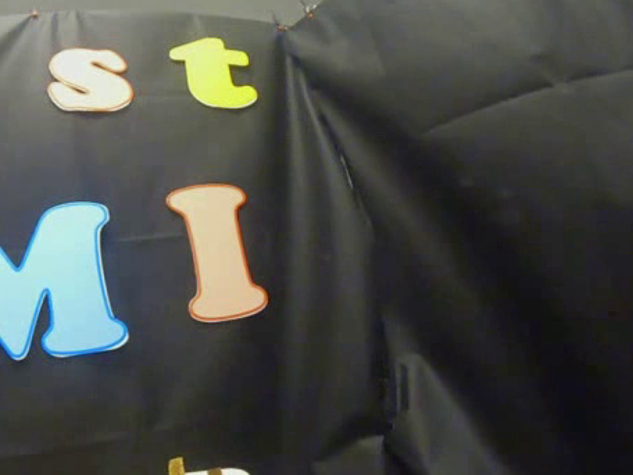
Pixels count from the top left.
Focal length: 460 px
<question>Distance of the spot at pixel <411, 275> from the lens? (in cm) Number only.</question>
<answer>90.0</answer>
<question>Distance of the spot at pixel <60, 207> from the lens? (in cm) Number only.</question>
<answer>72.3</answer>
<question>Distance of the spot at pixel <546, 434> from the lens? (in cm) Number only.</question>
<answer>60.2</answer>
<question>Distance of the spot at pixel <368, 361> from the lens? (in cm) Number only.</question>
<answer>90.3</answer>
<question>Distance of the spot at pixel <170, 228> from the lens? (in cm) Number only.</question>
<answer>82.6</answer>
